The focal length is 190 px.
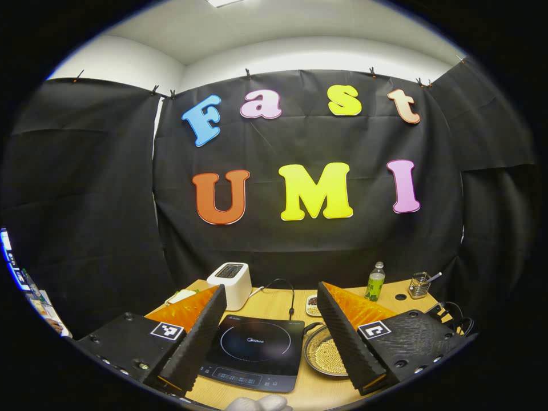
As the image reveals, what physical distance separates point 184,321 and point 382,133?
99.9 cm

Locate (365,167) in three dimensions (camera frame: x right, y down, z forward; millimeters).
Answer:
(422, -202, 757)

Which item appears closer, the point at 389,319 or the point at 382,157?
the point at 389,319

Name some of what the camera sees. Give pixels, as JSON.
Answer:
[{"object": "cooktop", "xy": [254, 351]}, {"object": "pot", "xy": [313, 353]}]

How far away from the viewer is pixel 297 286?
31.97 inches

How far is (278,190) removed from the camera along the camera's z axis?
825mm

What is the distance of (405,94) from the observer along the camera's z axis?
67.0 centimetres

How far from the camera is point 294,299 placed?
2.158 feet

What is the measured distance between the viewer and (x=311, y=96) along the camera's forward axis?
77.9cm

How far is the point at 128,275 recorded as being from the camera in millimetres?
645

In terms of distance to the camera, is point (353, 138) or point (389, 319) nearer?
point (389, 319)

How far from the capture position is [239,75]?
90.9cm

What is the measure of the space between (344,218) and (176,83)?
198.9 centimetres

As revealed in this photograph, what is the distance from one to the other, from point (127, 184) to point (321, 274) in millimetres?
1130

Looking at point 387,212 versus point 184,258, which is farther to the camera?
point 184,258

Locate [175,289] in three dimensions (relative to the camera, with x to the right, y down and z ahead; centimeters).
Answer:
(-60.5, 58.1, 88.7)

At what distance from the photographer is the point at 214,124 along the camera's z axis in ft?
2.849

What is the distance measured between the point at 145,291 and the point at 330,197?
1.121m
